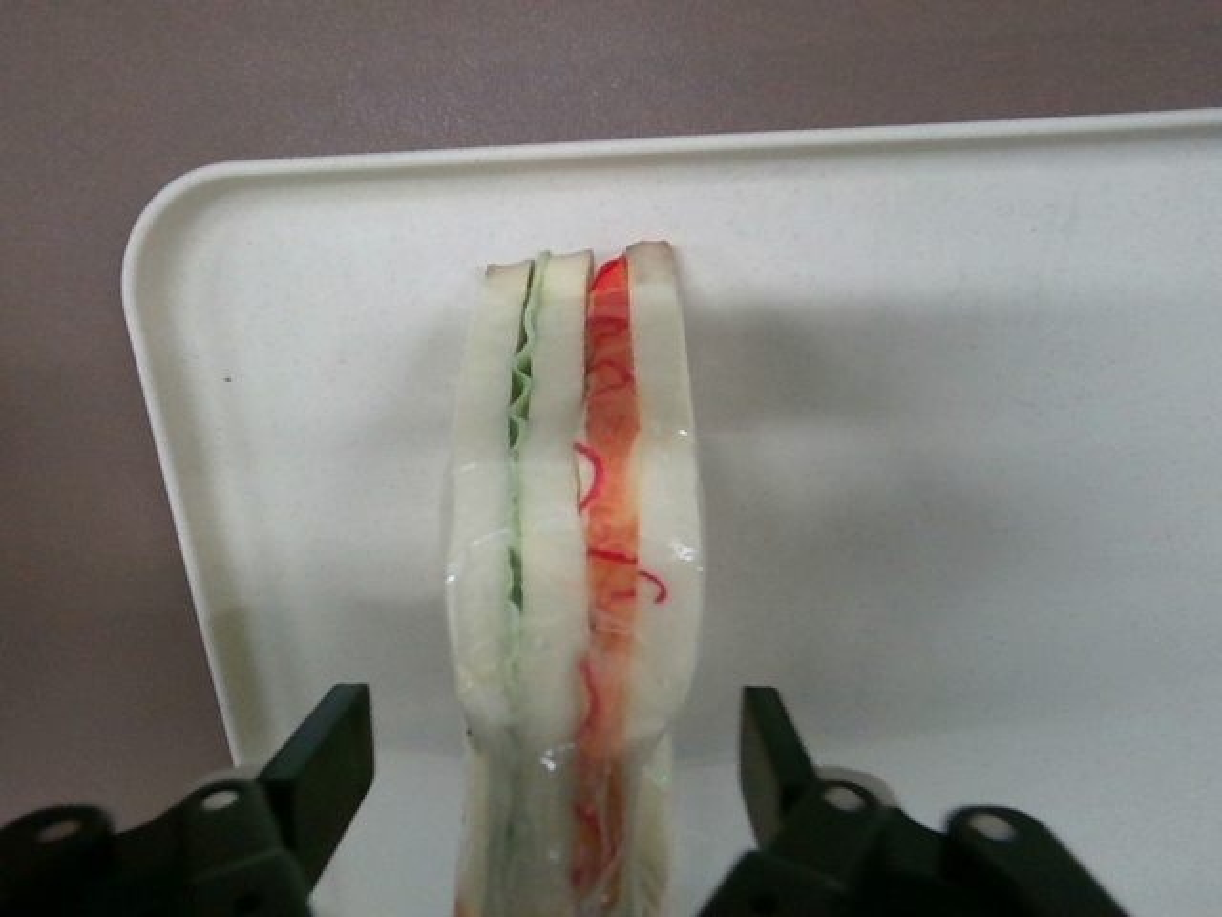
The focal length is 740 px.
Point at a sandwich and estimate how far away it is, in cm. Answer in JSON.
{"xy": [575, 572], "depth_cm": 14.0}
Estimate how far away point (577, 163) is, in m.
0.18
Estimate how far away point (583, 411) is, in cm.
15.8
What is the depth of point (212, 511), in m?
0.21
